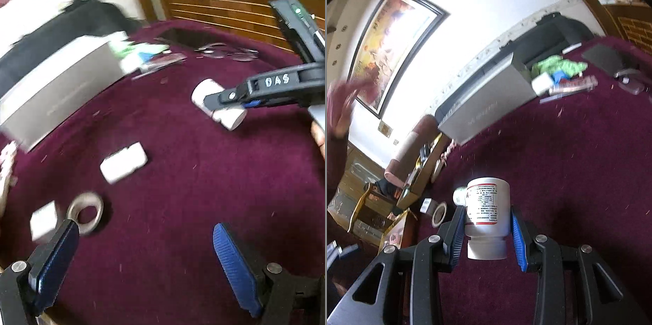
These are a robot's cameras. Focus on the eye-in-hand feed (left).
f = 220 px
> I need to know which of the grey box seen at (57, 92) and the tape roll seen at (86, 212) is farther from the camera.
the grey box
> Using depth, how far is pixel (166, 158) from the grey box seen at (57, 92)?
~10.5in
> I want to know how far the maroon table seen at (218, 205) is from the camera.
~10.0in
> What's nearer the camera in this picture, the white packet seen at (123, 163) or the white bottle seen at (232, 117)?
the white bottle
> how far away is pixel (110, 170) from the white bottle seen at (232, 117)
~6.8in
